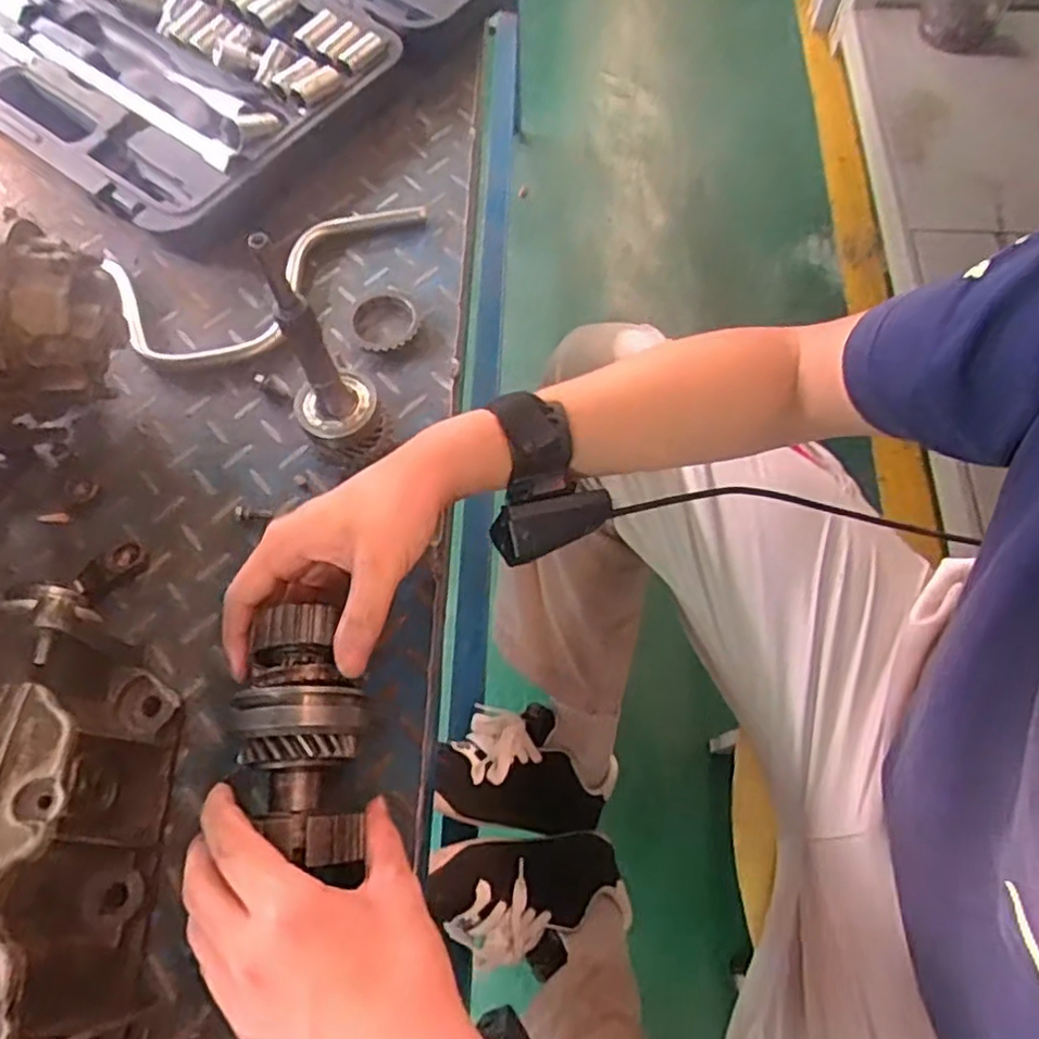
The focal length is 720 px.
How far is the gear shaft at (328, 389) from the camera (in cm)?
41.7
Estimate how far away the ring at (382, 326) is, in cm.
52.5
